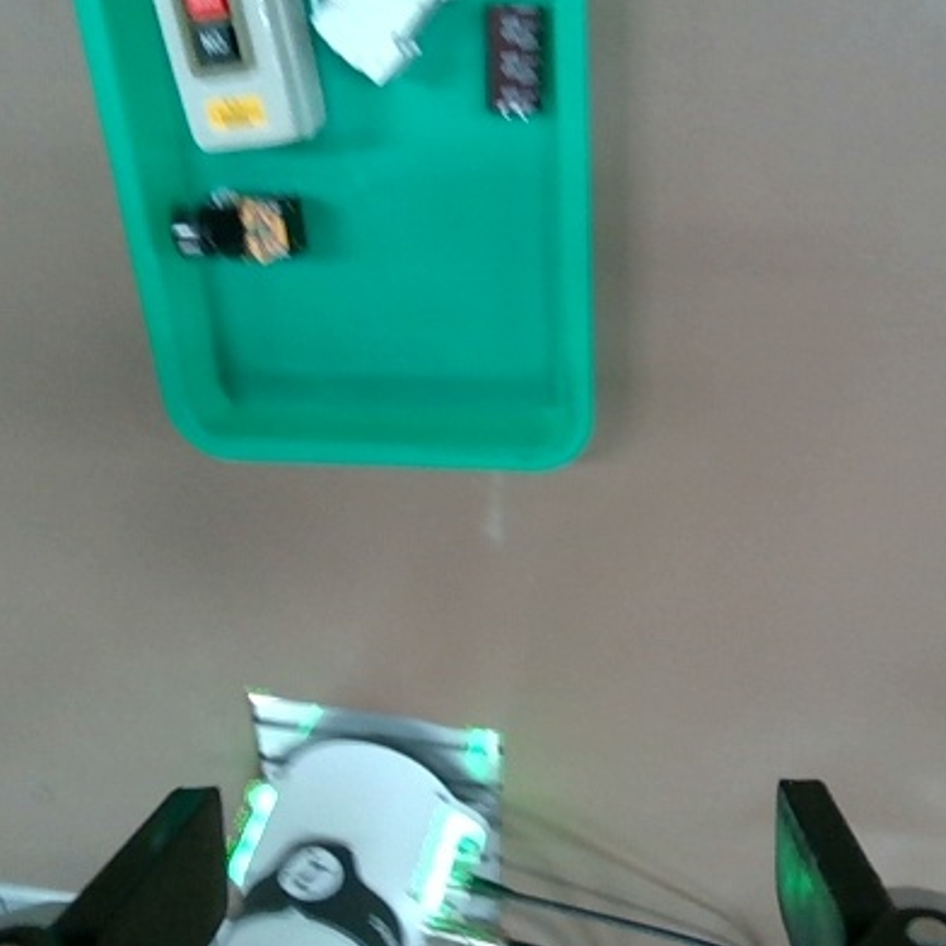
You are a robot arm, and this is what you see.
gripper to the tray at pixel (425, 339) move?? left right up down fwd back
Round it.
=> 7 cm to the left, 9 cm up, 41 cm forward
gripper to the yellow label at pixel (232, 112) move?? left right up down fwd back
Round it.
=> 16 cm to the left, 20 cm up, 32 cm forward
